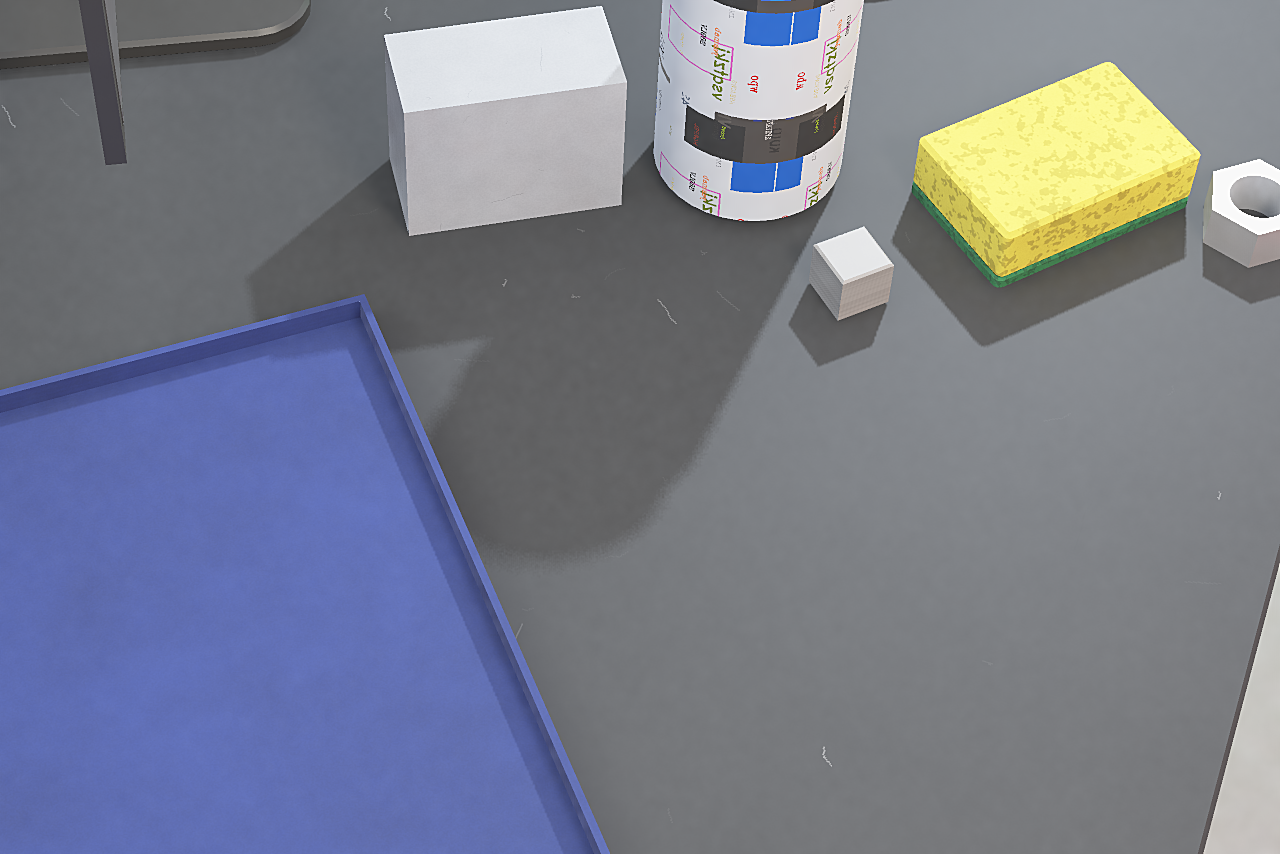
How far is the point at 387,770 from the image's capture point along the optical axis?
0.97m

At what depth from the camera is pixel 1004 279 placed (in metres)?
1.13

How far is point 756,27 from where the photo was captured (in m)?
1.06

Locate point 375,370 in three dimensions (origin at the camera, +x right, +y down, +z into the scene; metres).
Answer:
(-0.105, -0.022, 1.087)

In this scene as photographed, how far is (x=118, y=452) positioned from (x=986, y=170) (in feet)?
1.22

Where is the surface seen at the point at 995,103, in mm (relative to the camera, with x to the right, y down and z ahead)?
(156, -142, 1199)

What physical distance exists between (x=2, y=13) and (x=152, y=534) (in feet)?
0.96

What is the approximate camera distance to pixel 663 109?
44.39 inches

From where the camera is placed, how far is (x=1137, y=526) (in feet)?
3.46

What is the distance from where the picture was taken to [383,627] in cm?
100.9

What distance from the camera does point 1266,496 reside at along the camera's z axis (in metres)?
1.07

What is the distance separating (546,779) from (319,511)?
14.7 cm

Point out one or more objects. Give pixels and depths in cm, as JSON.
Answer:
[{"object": "block", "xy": [505, 119], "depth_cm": 109.7}, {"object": "cube", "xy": [851, 273], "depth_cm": 110.1}]

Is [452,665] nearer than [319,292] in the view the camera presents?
Yes

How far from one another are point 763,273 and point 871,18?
0.541 ft

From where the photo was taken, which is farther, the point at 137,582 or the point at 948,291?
the point at 948,291

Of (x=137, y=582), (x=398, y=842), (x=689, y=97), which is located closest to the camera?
(x=398, y=842)

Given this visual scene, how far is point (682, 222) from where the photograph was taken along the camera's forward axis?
114.7 centimetres
